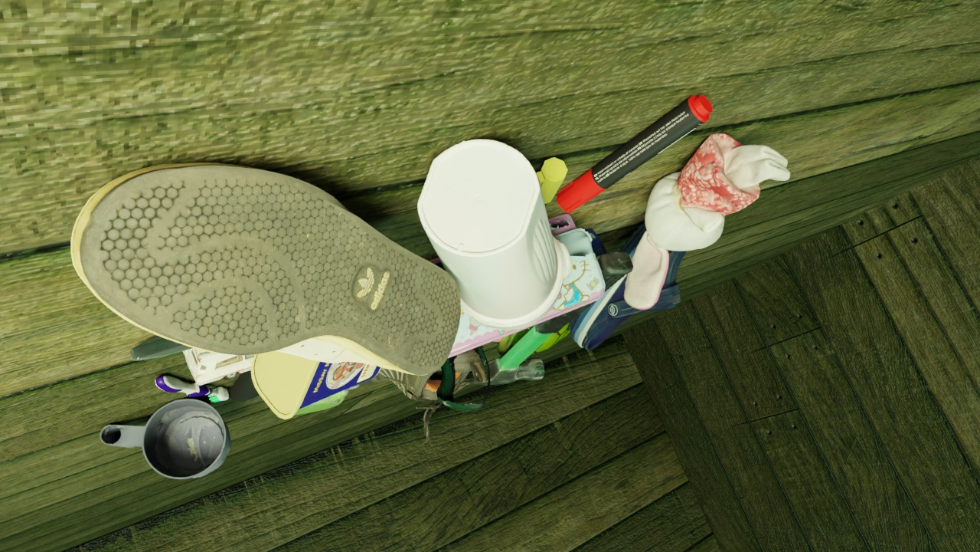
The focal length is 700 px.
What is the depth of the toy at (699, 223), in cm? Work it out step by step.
Opposite edges: (625, 300), (780, 153)
Actual span across the view ≈ 20.5 cm
Span in pixels = √((780 - 625)² + (300 - 153)²) = 214 px
Depth = focal length × actual span / span in pixels = 700 × 20.5 / 214 = 67.1 cm
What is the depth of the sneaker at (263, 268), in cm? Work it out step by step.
Opposite edges: (72, 236), (459, 292)
Actual span across the view ≈ 21.8 cm
Span in pixels = √((459 - 72)² + (292 - 236)²) = 391 px
Depth = focal length × actual span / span in pixels = 700 × 21.8 / 391 = 39.0 cm
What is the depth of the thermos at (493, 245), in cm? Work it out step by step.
Opposite edges: (453, 145), (538, 321)
Actual span across the view ≈ 14.0 cm
Span in pixels = √((538 - 453)² + (321 - 145)²) = 195 px
Depth = focal length × actual span / span in pixels = 700 × 14.0 / 195 = 50.3 cm
